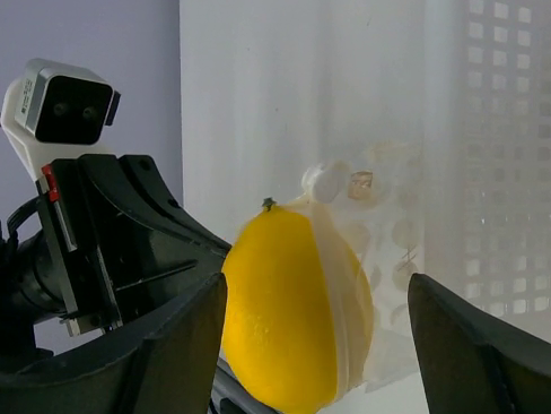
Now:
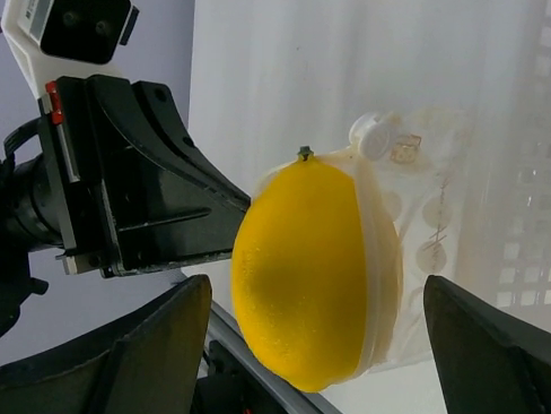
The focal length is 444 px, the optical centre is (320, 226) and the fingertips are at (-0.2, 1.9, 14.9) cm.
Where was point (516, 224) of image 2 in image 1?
[474, 243]
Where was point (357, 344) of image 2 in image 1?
[332, 366]
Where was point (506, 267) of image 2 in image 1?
[470, 283]
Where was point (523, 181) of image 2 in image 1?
[474, 203]
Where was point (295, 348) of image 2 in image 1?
[280, 375]
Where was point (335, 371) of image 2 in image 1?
[319, 393]
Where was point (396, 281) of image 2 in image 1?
[360, 306]
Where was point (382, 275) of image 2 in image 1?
[344, 303]
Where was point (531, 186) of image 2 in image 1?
[482, 207]
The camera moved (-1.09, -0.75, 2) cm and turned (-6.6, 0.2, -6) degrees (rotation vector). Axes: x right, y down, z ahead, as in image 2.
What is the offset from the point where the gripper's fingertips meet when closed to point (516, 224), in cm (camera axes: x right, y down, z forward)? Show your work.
Same point in image 1: (474, 243)
Lens distortion: small
Corrected for the turn = (474, 243) rotated by (6.6, -0.2, 6) degrees = (472, 208)
Disparity in x = 472 - 516 = -44 px
Pixels from centre = 472 - 320 = 152 px
Depth = (focal length * move right - pixels from centre * move ahead) / disparity = (444 * (-1.09) - 152 * 2) / (-44) = (-483.96 - 304) / (-44) = -787.96 / (-44) = 17.9 cm
Right of the camera = (x - centre x) * depth / focal length = (516 - 320) * 17.9 / 444 = 7.9 cm
Down from the camera = (y - centre y) * depth / focal length = (224 - 226) * 17.9 / 444 = -0.1 cm
From the fingertips = (right, down, depth) - fingertips = (7.9, -0.1, 17.9) - (-0.2, 1.9, 14.9) = (8.1, -2.0, 3.0) cm
Between the fingers? no
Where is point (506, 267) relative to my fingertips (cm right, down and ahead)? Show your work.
Same point in image 1: (470, 283)
Lens distortion: small
Corrected for the turn = (470, 283) rotated by (6.6, -0.2, 6) degrees = (463, 247)
Disparity in x = 463 - 506 = -43 px
Pixels from centre = 463 - 320 = 143 px
Depth = (focal length * move right - pixels from centre * move ahead) / disparity = (444 * (-1.09) - 143 * 2) / (-43) = (-483.96 - 286) / (-43) = -769.96 / (-43) = 17.9 cm
Right of the camera = (x - centre x) * depth / focal length = (506 - 320) * 17.9 / 444 = 7.5 cm
Down from the camera = (y - centre y) * depth / focal length = (267 - 226) * 17.9 / 444 = 1.7 cm
From the fingertips = (right, down, depth) - fingertips = (7.5, 1.7, 17.9) - (-0.2, 1.9, 14.9) = (7.7, -0.2, 3.0) cm
Between the fingers? no
